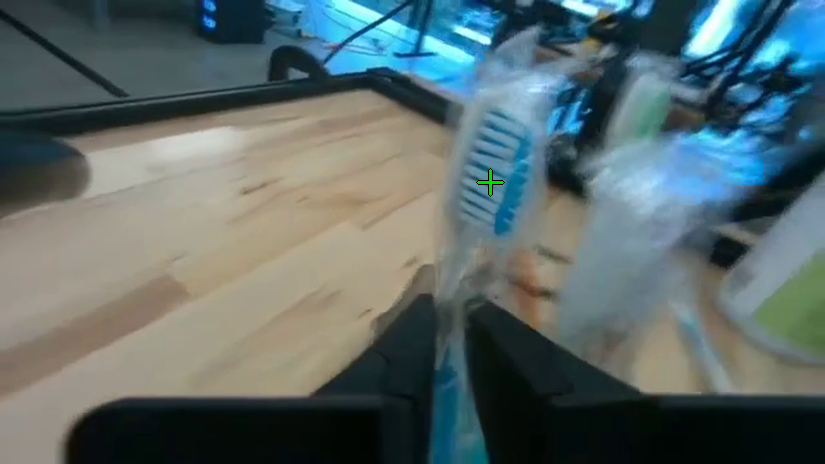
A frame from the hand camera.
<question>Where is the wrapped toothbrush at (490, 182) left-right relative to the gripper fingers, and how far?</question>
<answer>0.01 m to the right, more or less.</answer>
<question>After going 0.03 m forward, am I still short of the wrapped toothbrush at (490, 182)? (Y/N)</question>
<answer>N.</answer>
